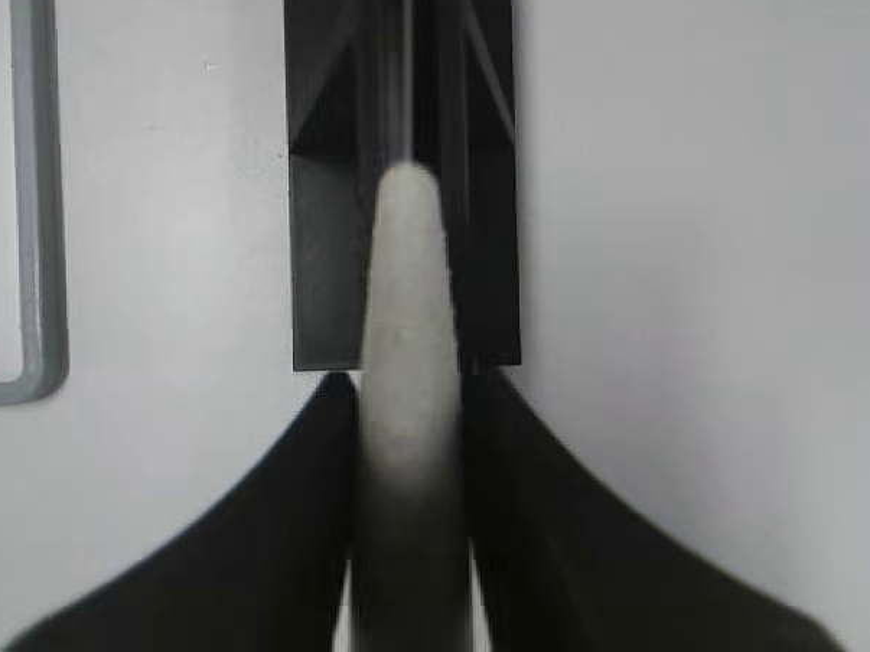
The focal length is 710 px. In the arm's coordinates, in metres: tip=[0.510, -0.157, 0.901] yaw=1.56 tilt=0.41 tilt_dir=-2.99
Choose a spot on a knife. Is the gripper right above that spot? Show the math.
Knife: pixel (407, 322)
Where the gripper would land: (414, 427)
Offset right in the picture ≈ 0.000 m
Offset up in the picture ≈ 0.019 m
Picture right, in the arm's axes = (cos(yaw), sin(yaw)) = (cos(1.56), sin(1.56)) = (0.011, 1.000)
Picture up, in the arm's axes = (-sin(yaw), cos(yaw)) = (-1.000, 0.011)
Move = offset right × picture right + offset up × picture up = 0.000 × (0.011, 1.000) + 0.019 × (-1.000, 0.011) = (-0.019, 0.000) m
Target = tip + move = (0.510, -0.157) + (-0.019, 0.000) = (0.491, -0.157) m
Distance to move = √((-0.019)² + 0.000²) = 0.019 m
Lined up (within 0.02 m)? 0.019 < 0.02, so yes
